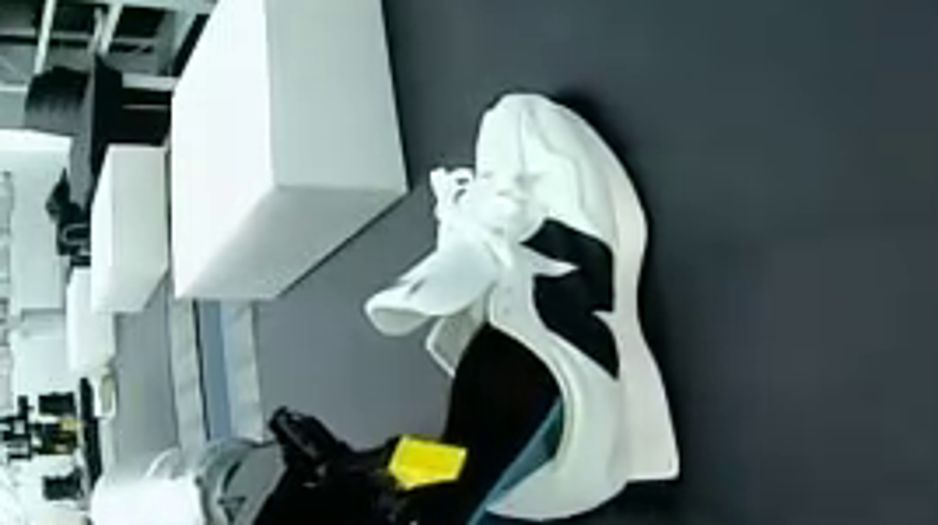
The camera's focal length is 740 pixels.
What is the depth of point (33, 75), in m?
3.920
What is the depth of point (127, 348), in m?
2.044
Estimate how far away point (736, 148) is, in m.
0.405
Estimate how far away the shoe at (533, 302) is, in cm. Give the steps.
Physical size ≈ 23.6 cm
Opposite edges: (452, 171), (643, 477)
Size in the image = sqrt((643 - 452)^2 + (477 - 171)^2) = 361 px
Distance from the camera = focal length * physical size / size in the image = 740 * 23.6 / 361 = 48.4 cm
